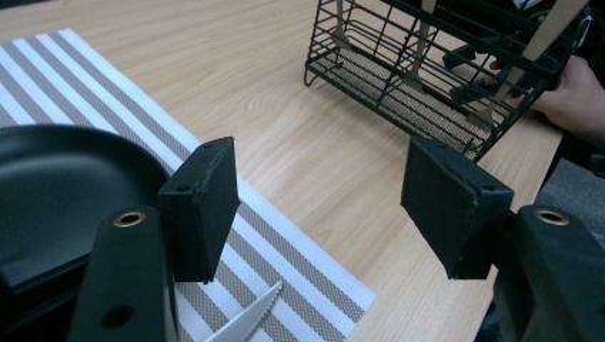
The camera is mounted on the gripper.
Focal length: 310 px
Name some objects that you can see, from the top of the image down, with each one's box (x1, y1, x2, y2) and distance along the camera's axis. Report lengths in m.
- striped placemat: [0, 30, 374, 341]; 0.318 m
- black plate: [0, 125, 168, 294]; 0.235 m
- white knife: [207, 281, 283, 342]; 0.195 m

